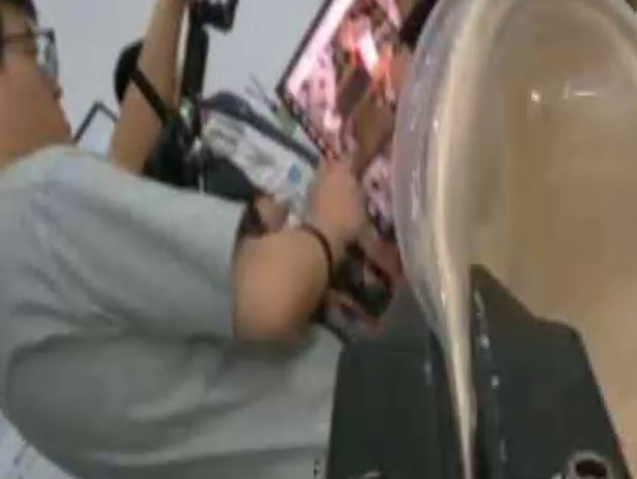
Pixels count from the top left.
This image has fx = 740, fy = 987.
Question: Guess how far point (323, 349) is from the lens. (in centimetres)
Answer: 95.8 centimetres or so.

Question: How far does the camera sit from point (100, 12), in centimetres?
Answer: 314.2 centimetres or so.

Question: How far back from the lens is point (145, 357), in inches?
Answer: That's 33.5 inches.

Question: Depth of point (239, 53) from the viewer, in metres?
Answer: Looks like 3.316 metres.

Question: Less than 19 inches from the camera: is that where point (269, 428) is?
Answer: no

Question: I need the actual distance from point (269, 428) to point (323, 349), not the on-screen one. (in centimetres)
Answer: Roughly 11.3 centimetres in a straight line.

